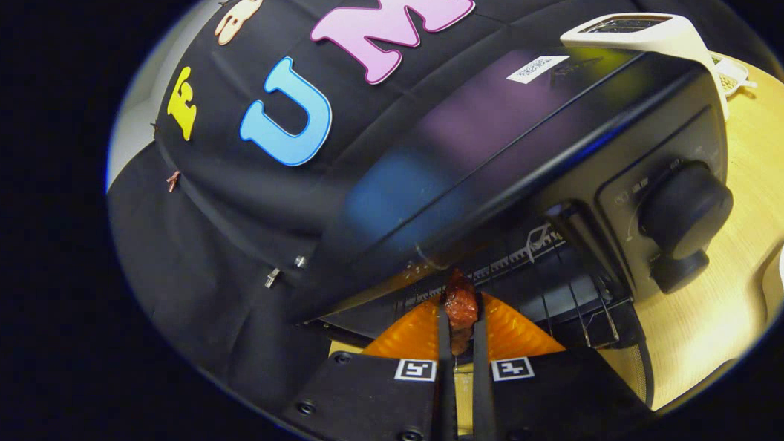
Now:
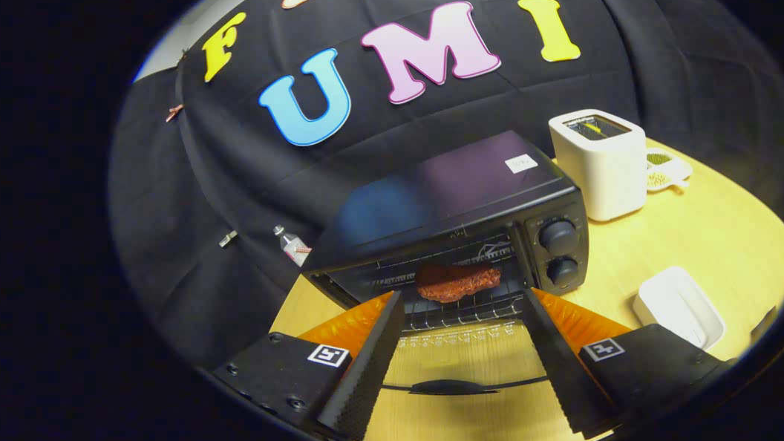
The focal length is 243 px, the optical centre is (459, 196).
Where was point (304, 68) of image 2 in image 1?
[267, 88]
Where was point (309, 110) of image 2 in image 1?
[291, 125]
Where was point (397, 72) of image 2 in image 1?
[363, 51]
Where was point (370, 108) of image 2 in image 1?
[351, 98]
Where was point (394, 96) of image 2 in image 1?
[371, 76]
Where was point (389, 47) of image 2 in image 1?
[343, 31]
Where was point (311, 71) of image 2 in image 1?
[275, 87]
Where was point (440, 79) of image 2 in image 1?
[414, 40]
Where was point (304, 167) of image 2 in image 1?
[313, 184]
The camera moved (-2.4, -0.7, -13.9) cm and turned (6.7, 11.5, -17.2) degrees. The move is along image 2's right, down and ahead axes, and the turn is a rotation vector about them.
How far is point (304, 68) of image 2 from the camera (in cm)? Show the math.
Same point in image 1: (267, 88)
Lens distortion: too large to triangulate
Depth by eye ≈ 54.4 cm
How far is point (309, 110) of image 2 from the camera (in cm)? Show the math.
Same point in image 1: (291, 125)
Lens distortion: too large to triangulate
Depth by eye ≈ 61.4 cm
